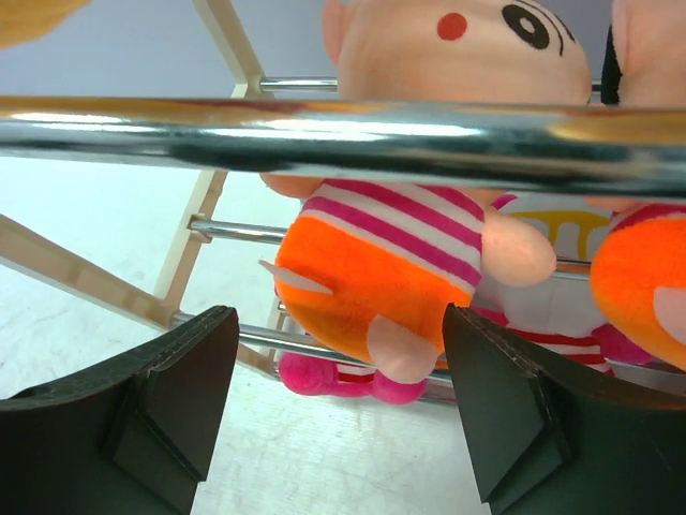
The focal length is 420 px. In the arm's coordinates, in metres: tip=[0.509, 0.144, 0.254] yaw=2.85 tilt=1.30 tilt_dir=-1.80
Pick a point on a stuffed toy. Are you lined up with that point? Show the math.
Stuffed toy: at (375, 258)
Where the gripper would land, going straight down: (332, 309)
Offset right in the picture ≈ 0.016 m
Offset up in the picture ≈ 0.016 m
Picture right, in the arm's axes = (cos(yaw), sin(yaw)) = (cos(2.85), sin(2.85)) = (-0.958, 0.287)
Picture up, in the arm's axes = (-sin(yaw), cos(yaw)) = (-0.287, -0.958)
Move = offset right * picture right + offset up * picture up = 0.016 * (-0.958, 0.287) + 0.016 * (-0.287, -0.958) = (-0.020, -0.011) m
New position = tip + move = (0.509, 0.144) + (-0.020, -0.011) = (0.489, 0.133) m
Distance to move = sqrt((-0.020)^2 + (-0.011)^2) = 0.023 m
Lined up (within 0.02 m)? 0.023 >= 0.02, so no
